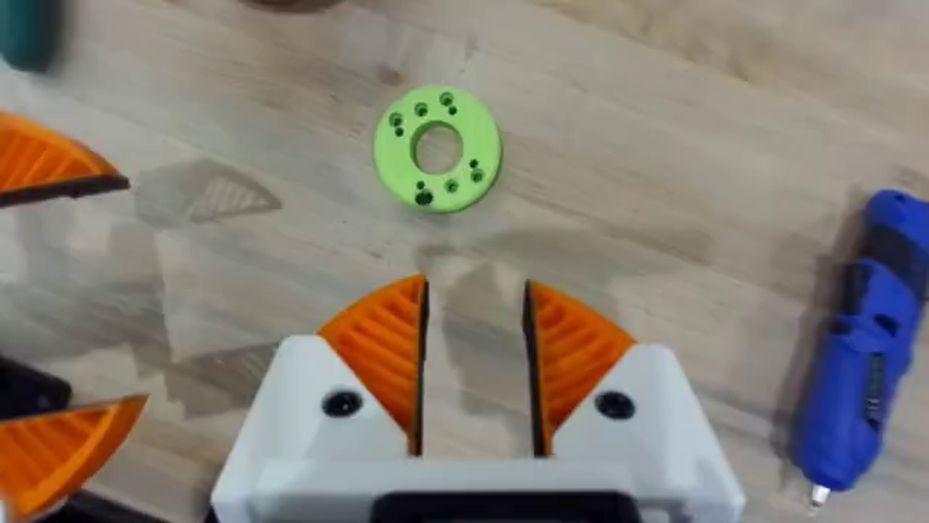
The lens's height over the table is 395 millimeters.
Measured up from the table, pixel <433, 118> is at 21 millimeters.
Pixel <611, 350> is 267 millimeters above the table.
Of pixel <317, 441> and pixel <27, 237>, pixel <317, 441> is higher.
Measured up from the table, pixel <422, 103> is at 18 millimeters.
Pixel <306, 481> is 309 millimeters above the table.
